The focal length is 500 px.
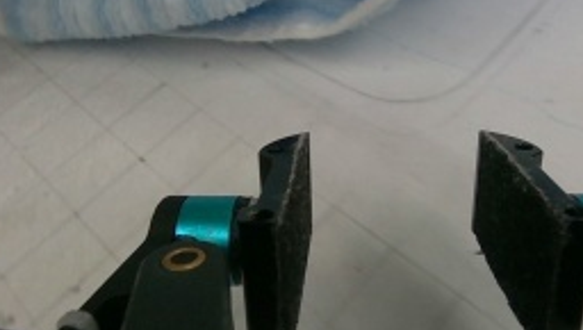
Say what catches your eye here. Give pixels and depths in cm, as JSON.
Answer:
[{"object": "white gridded mat", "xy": [431, 33], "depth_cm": 15.7}]

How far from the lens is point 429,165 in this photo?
130mm

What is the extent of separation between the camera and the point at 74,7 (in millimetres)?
172

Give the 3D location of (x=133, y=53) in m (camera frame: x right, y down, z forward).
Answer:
(-0.055, -0.040, 0.181)

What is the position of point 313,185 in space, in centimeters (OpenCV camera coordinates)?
(0.6, 0.6, 13.4)

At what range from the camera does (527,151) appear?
0.272 ft

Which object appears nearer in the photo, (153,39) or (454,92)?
(454,92)

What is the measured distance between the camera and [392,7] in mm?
167

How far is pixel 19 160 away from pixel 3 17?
62 mm

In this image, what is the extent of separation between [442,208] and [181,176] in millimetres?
74

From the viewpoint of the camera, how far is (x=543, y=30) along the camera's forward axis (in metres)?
0.147

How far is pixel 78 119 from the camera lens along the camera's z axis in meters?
0.168

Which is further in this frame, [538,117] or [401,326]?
[538,117]

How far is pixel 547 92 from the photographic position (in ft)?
0.442

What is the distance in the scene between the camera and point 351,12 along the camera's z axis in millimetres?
154

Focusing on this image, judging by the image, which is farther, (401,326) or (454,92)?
(454,92)

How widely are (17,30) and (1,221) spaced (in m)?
0.078
